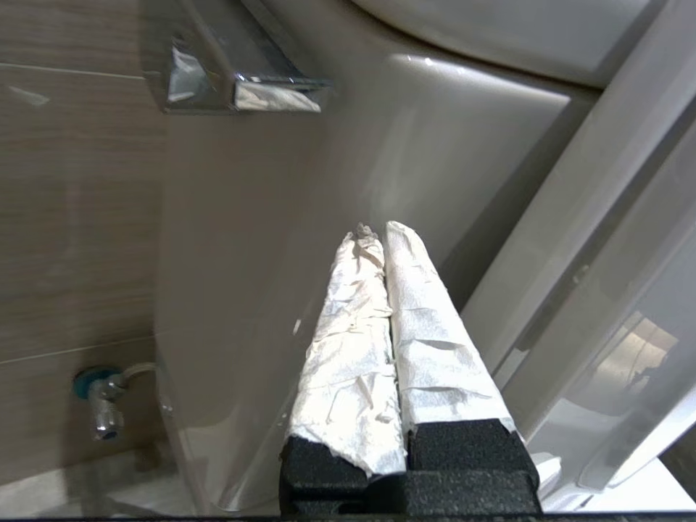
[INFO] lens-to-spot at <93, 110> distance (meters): 0.332
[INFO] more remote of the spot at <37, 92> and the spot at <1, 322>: spot at <1, 322>
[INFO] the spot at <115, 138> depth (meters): 0.357
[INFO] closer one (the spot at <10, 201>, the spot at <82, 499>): spot at <10, 201>
